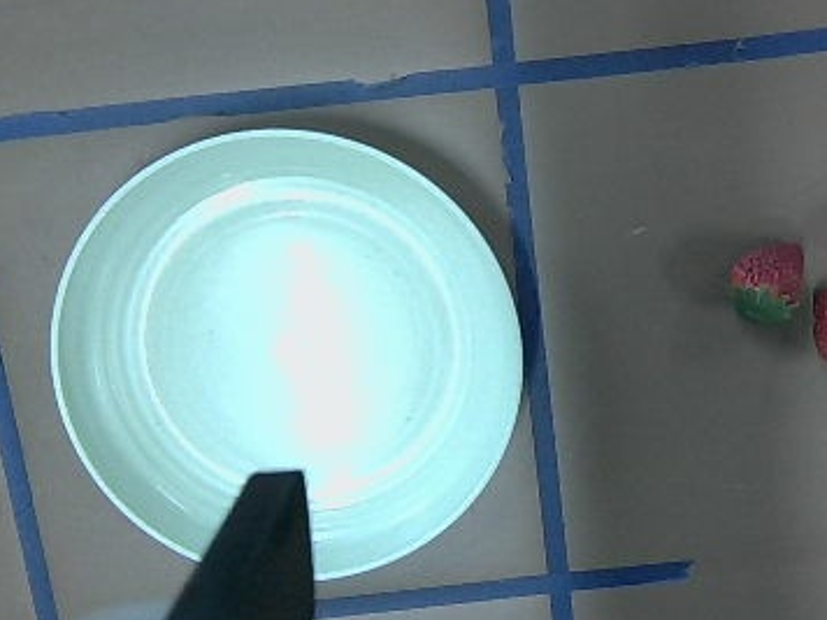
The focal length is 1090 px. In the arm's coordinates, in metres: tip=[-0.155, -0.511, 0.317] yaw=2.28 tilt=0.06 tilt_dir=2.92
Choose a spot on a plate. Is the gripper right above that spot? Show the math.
Plate: pixel (282, 300)
Going straight down, the gripper lands at: (566, 197)
Error right in the picture ≈ -0.124 m
Error up in the picture ≈ -0.041 m
Picture right, in the arm's axes = (cos(yaw), sin(yaw)) = (cos(2.28), sin(2.28)) = (-0.651, 0.759)
Picture up, in the arm's axes = (-sin(yaw), cos(yaw)) = (-0.759, -0.651)
Move = error right × picture right + error up × picture up = -0.124 × (-0.651, 0.759) + (-0.041) × (-0.759, -0.651) = (0.112, -0.067) m
New position = tip + move = (-0.155, -0.511) + (0.112, -0.067) = (-0.043, -0.578) m
Length of the move = √(0.112² + (-0.067)²) = 0.131 m
Lined up (within 0.02 m)? 0.131 ≥ 0.02, so no
